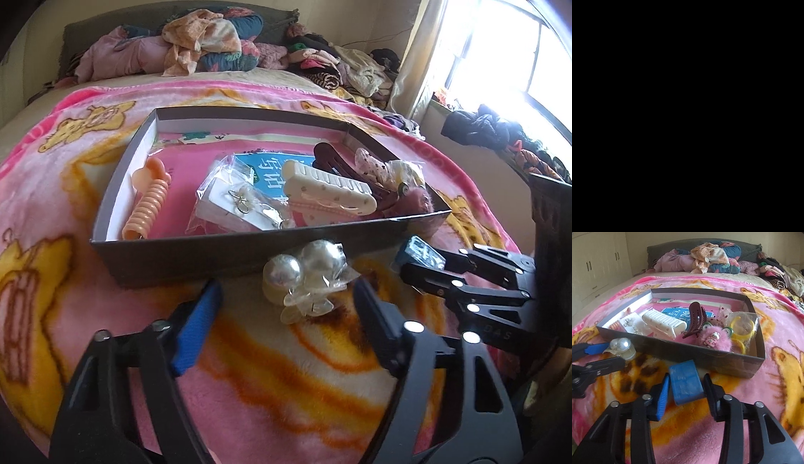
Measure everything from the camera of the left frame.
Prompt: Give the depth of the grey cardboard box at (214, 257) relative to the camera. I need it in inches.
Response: 4.2 inches

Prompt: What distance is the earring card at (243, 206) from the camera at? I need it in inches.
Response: 5.2 inches

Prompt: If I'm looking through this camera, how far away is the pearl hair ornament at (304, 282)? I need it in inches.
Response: 4.2 inches

